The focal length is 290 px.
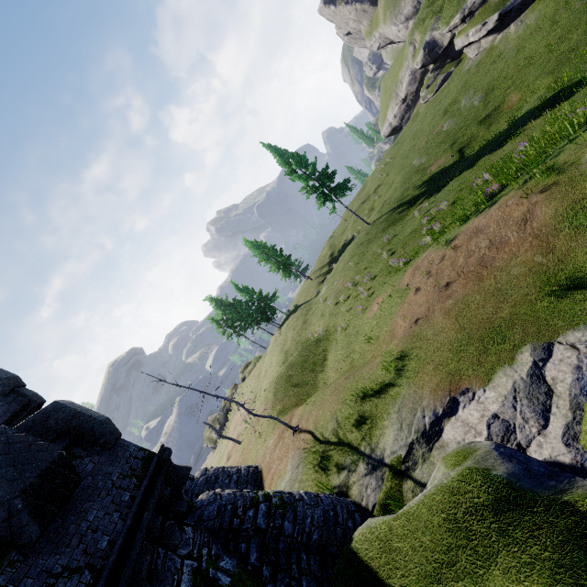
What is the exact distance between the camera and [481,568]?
542 centimetres

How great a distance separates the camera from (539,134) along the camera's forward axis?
18.2 meters

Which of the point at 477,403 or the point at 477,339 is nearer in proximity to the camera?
the point at 477,403

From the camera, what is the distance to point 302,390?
2122 cm

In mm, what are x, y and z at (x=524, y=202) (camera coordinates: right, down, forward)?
(8535, -3377, 10859)

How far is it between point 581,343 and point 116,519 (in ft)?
38.6

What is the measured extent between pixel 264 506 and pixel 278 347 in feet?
93.8

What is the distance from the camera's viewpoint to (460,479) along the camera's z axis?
21.2 ft

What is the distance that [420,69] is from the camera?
44312mm

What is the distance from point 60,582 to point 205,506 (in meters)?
3.89

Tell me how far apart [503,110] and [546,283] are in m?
25.5

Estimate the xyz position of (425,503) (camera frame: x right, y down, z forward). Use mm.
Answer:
(3008, 4810, 6707)

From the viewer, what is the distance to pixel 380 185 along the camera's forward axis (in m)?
44.0

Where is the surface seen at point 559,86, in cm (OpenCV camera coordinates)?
(1929, -1497, 2125)

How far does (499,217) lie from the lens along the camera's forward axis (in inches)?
456

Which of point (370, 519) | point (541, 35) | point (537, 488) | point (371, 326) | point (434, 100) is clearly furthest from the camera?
point (434, 100)

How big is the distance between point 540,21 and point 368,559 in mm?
42370

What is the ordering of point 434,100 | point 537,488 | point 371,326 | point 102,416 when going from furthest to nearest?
point 434,100, point 371,326, point 102,416, point 537,488

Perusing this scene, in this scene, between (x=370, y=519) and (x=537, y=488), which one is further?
(x=370, y=519)

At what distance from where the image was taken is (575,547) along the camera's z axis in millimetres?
4898

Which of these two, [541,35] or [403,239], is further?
[541,35]

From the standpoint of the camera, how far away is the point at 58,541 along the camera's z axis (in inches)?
201

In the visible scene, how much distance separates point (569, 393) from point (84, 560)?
1081 centimetres
